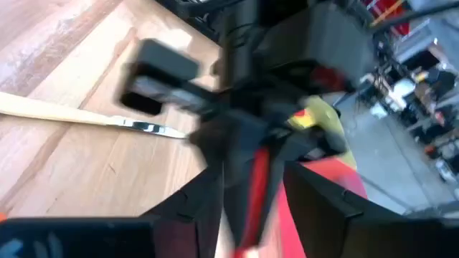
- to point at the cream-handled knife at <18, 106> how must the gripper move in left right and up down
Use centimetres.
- left 21.3 centimetres, then up 0.0 centimetres
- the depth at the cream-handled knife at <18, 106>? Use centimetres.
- approximately 21.9 centimetres
